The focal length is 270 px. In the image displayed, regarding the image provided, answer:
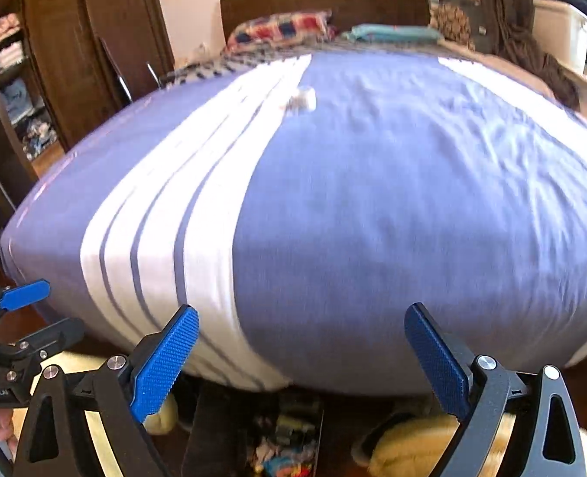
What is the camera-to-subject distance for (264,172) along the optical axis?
0.226 metres

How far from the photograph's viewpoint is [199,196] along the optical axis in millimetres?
221

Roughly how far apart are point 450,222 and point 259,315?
0.488ft

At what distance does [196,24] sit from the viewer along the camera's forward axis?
1492 mm

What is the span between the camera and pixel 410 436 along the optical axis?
255 mm

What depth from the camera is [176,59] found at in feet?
5.667

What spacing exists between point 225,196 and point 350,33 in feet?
5.196

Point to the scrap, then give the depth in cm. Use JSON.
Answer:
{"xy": [302, 100], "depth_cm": 33.8}

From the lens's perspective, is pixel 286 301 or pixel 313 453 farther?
pixel 313 453

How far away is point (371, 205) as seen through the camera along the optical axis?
0.181m

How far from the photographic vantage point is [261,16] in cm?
138.1

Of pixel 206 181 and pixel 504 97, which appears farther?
pixel 504 97

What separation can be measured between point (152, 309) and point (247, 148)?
0.188 m

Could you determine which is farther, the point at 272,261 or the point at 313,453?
the point at 313,453

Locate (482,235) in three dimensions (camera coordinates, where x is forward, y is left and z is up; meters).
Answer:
(0.152, -0.131, 0.001)

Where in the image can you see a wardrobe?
[62, 50]

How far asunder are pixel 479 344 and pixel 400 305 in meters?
0.075

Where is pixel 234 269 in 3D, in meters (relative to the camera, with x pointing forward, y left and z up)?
(0.183, 0.042, -0.022)

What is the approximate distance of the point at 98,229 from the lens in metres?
0.234
